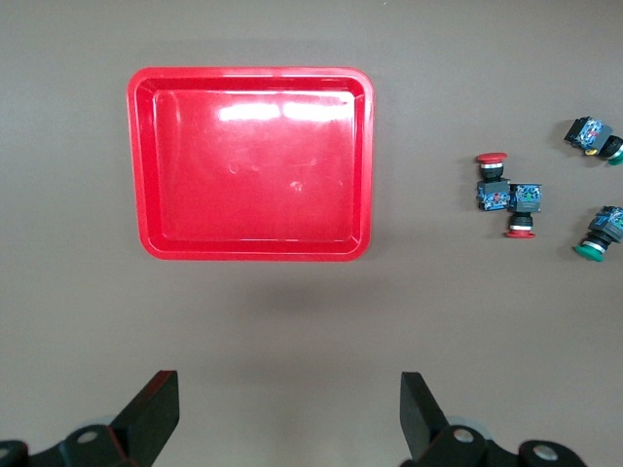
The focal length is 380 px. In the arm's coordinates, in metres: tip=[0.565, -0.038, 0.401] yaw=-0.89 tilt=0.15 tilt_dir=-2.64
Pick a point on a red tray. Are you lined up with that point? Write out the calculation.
Red tray: pixel (251, 158)
Where the gripper would land: (314, 216)
Error right in the picture ≈ -0.089 m
Error up in the picture ≈ 0.087 m
Picture right, in the arm's axes = (cos(yaw), sin(yaw)) = (cos(-0.89), sin(-0.89)) = (0.629, -0.777)
Picture up, in the arm's axes = (-sin(yaw), cos(yaw)) = (0.777, 0.629)
Move = error right × picture right + error up × picture up = -0.089 × (0.629, -0.777) + 0.087 × (0.777, 0.629) = (0.012, 0.124) m
New position = tip + move = (0.565, -0.038) + (0.012, 0.124) = (0.577, 0.086) m
Length of the move = √(0.012² + 0.124²) = 0.125 m
Lined up (within 0.02 m)? 0.125 ≥ 0.02, so no
